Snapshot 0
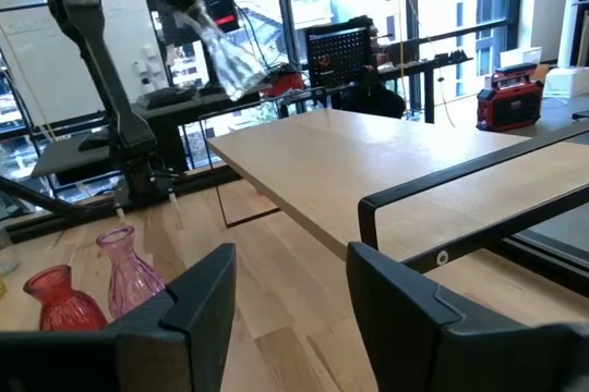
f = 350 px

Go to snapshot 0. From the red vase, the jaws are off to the right as seen in the photo.
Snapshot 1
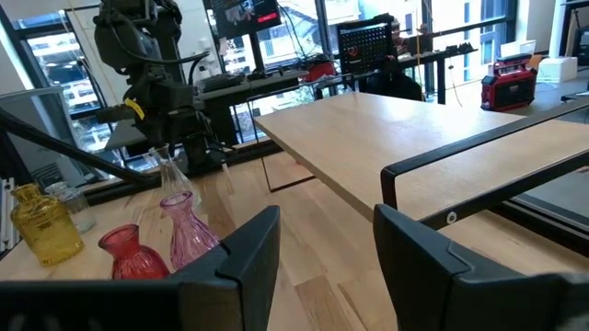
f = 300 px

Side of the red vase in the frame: left.
